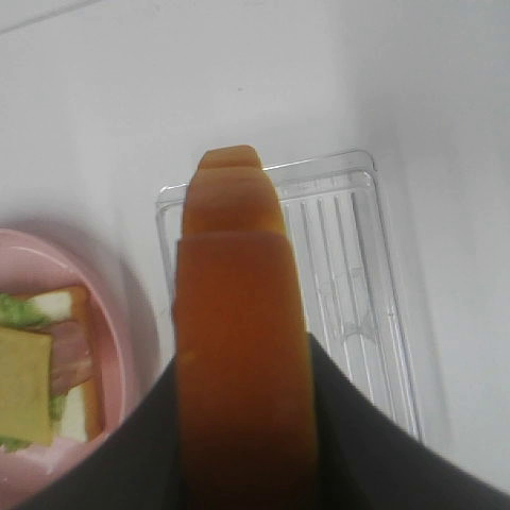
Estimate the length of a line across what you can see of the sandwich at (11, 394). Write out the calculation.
Physical span ≈ 11.2 cm
Opposite edges: (0, 293), (18, 449)
Span in pixels = √((18 - 0)² + (449 - 293)²) = 157 px
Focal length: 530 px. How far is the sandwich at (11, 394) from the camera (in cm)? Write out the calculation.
Depth = focal length × physical span / span in pixels = 530 × 11.2 / 157 = 37.8 cm
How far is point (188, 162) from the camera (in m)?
0.374
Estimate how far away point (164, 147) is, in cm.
37.8
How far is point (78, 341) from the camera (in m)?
0.363
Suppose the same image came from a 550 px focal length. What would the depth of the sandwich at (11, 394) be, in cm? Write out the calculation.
Depth = focal length × physical span / span in pixels = 550 × 11.2 / 157 = 39.2 cm
